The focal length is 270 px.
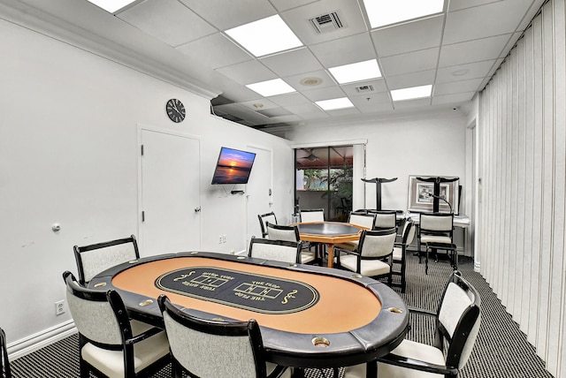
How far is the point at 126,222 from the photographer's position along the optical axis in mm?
3301

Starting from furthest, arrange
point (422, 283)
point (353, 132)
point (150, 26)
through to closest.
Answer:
point (353, 132) → point (422, 283) → point (150, 26)

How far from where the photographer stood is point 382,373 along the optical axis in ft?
4.58

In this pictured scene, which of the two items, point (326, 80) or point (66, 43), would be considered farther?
point (326, 80)

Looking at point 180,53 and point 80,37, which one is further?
point 180,53

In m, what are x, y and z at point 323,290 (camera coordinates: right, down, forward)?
(0.26, 0.66, 1.78)

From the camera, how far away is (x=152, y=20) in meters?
2.54

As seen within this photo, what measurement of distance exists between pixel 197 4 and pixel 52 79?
1607 millimetres

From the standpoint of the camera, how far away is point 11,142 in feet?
7.68

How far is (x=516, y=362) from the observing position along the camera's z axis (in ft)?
7.23

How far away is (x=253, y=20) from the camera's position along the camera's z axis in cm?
254

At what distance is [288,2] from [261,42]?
73cm

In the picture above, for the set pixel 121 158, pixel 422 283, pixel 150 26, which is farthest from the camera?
pixel 422 283

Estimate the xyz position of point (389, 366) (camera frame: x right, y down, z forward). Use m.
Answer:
(0.57, 0.95, 1.45)

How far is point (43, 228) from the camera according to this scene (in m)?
2.54

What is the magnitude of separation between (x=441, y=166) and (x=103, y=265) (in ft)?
20.5

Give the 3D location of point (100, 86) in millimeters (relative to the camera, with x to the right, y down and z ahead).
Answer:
(-2023, -1141, 3021)

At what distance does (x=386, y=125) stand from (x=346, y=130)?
0.93m

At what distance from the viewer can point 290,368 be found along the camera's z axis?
1.43m

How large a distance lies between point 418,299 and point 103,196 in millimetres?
3960

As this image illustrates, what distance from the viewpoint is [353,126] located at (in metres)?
6.71

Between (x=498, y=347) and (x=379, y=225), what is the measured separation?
2800 millimetres

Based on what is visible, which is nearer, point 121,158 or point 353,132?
point 121,158
